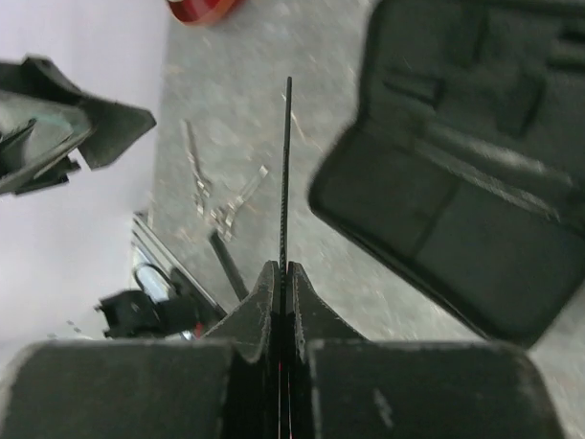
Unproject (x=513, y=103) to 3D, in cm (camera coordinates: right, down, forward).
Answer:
(15.1, -7.9, 25.5)

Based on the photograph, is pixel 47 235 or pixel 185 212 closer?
pixel 185 212

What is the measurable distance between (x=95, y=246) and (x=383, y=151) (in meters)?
0.702

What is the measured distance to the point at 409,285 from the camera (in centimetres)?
33.9

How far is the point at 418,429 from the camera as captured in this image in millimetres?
30

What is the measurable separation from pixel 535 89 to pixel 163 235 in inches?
25.68

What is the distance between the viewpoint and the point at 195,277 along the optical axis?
64.7 centimetres

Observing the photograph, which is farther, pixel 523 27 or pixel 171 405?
pixel 523 27

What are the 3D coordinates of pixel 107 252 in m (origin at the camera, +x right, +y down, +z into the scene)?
(-0.414, 0.074, 0.832)

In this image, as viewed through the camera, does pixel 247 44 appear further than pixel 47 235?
No

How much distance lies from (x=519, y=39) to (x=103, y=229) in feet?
2.634

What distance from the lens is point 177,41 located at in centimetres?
62.6

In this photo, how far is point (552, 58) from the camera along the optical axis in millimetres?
230

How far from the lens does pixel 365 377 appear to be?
3.2 cm

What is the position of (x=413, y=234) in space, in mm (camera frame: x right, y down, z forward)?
(101, 12, 315)

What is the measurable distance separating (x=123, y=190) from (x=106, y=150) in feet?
1.798

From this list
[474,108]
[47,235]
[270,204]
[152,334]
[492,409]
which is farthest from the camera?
[47,235]

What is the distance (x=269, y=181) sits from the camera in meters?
0.473

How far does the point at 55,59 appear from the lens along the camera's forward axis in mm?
626

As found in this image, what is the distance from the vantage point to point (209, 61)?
21.91 inches

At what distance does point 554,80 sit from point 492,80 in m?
0.042

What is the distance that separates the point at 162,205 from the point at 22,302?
360 mm

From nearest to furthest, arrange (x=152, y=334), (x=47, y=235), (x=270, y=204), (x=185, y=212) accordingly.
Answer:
(x=270, y=204) < (x=152, y=334) < (x=185, y=212) < (x=47, y=235)
